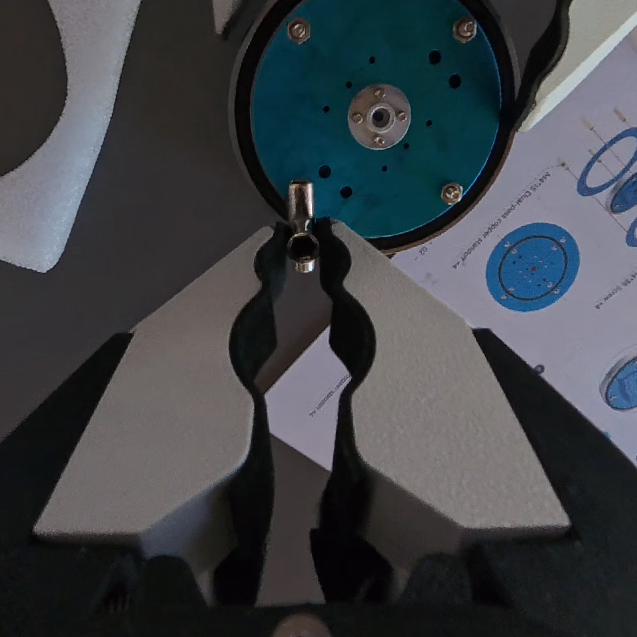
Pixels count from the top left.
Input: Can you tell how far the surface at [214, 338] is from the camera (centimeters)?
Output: The camera sees the surface at [214, 338] at a depth of 9 cm.
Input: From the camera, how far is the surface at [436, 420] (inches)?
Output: Relative to the camera, the surface at [436, 420] sits at a depth of 3 in.
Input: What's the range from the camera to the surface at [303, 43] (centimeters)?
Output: The surface at [303, 43] has a depth from the camera of 16 cm.
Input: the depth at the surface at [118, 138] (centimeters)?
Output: The surface at [118, 138] has a depth from the camera of 19 cm.
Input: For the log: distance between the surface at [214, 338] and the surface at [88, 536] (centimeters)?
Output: Going straight from the surface at [214, 338] to the surface at [88, 536] covers 4 cm.
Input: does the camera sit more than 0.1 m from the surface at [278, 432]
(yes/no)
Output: Yes.
